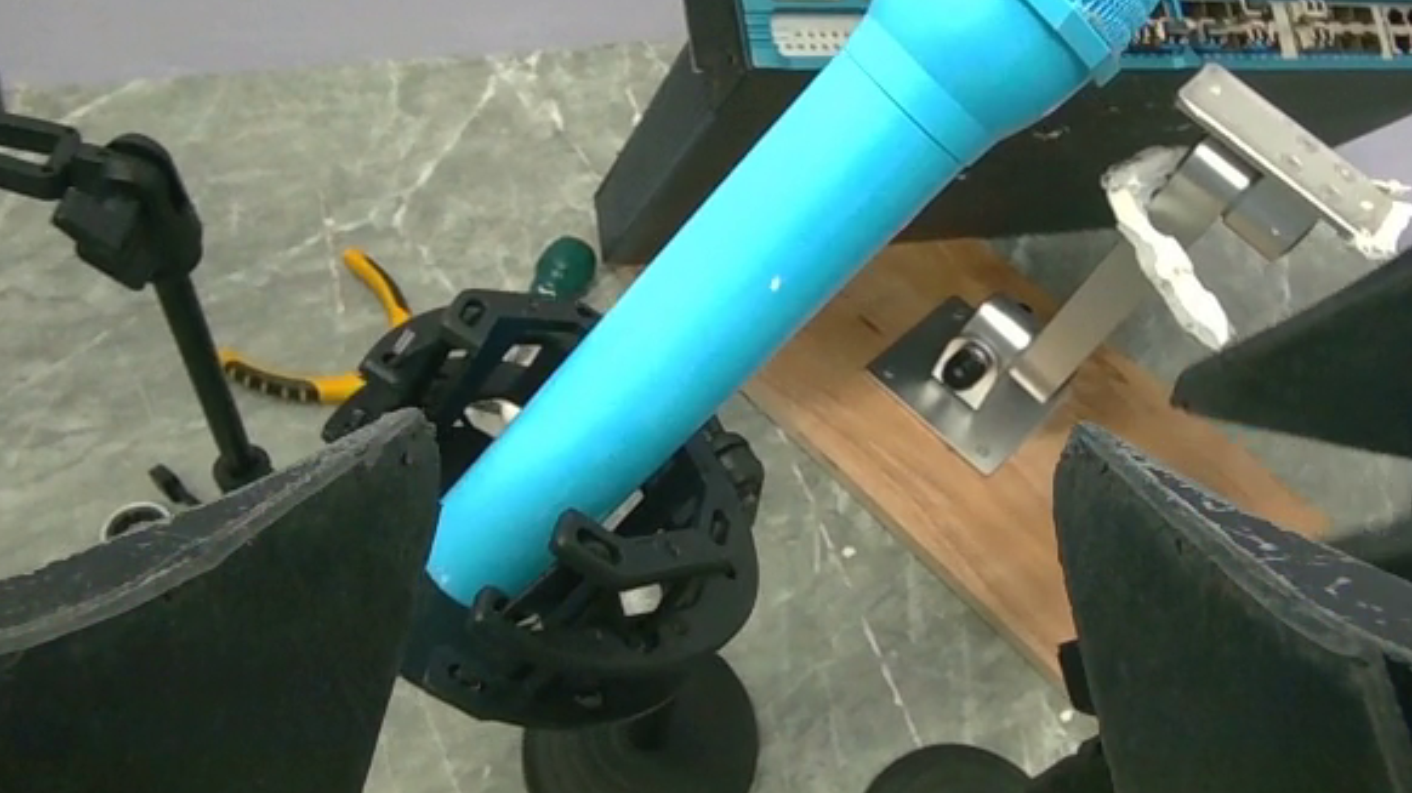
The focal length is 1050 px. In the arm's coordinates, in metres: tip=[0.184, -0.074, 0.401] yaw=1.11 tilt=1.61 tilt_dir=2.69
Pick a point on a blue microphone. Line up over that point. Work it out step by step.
Blue microphone: at (806, 212)
Spot straight below the gripper: below the image
Offset right in the image ≈ 0.013 m
Offset up in the image ≈ 0.068 m
Image right, in the arm's axes = (cos(yaw), sin(yaw)) = (cos(1.11), sin(1.11)) = (0.445, 0.896)
Image up, in the arm's axes = (-sin(yaw), cos(yaw)) = (-0.896, 0.445)
Move = offset right × image right + offset up × image up = 0.013 × (0.445, 0.896) + 0.068 × (-0.896, 0.445) = (-0.055, 0.042) m
New position = tip + move = (0.184, -0.074) + (-0.055, 0.042) = (0.129, -0.032) m
Length of the move = √((-0.055)² + 0.042²) = 0.069 m
Lined up already (within 0.02 m)? 0.069 ≥ 0.02, so no
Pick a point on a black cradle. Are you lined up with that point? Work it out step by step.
Black cradle: at (598, 612)
Spot straight below the gripper: below the image
Offset right in the image ≈ -0.016 m
Offset up in the image ≈ 0.017 m
Image right, in the arm's axes = (cos(yaw), sin(yaw)) = (cos(1.11), sin(1.11)) = (0.445, 0.896)
Image up, in the arm's axes = (-sin(yaw), cos(yaw)) = (-0.896, 0.445)
Move = offset right × image right + offset up × image up = -0.016 × (0.445, 0.896) + 0.017 × (-0.896, 0.445) = (-0.022, -0.007) m
New position = tip + move = (0.184, -0.074) + (-0.022, -0.007) = (0.162, -0.081) m
Length of the move = √((-0.022)² + (-0.007)²) = 0.023 m
Lined up (within 0.02 m)? 0.023 ≥ 0.02, so no
